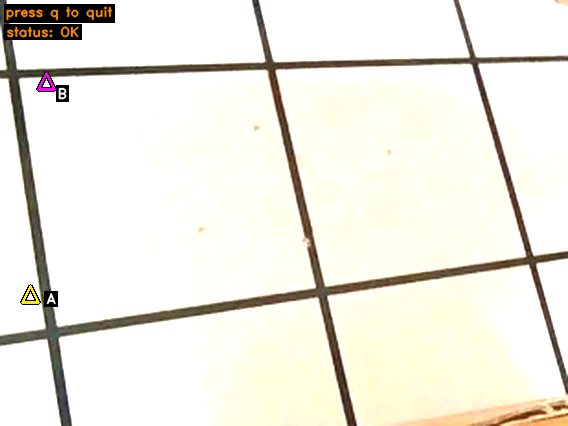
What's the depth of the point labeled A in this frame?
0.261 metres.
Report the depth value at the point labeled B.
0.293 metres.
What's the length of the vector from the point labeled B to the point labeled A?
0.083 metres.
